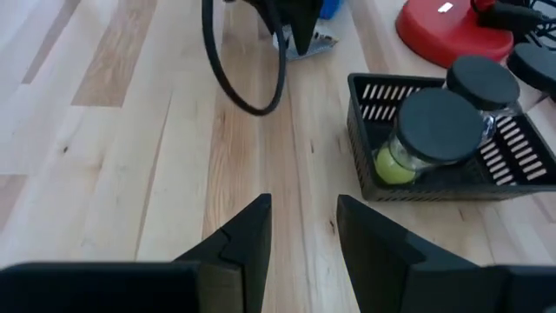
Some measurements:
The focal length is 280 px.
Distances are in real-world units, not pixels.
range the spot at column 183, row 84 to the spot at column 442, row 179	0.270 m
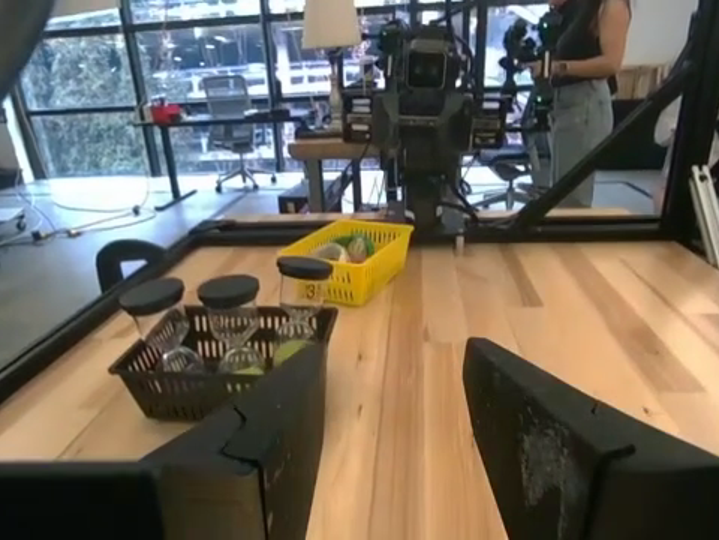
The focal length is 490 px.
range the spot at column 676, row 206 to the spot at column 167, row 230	3.608 m
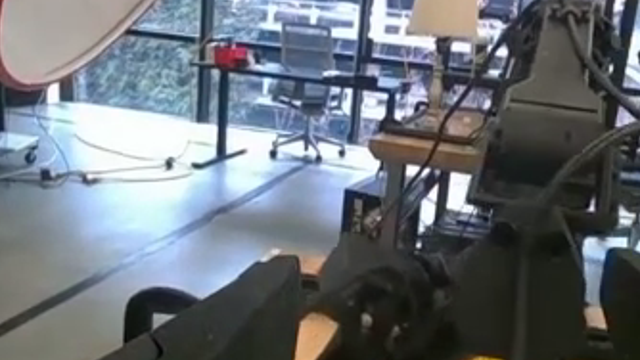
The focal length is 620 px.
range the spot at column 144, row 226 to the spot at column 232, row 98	1.968 m
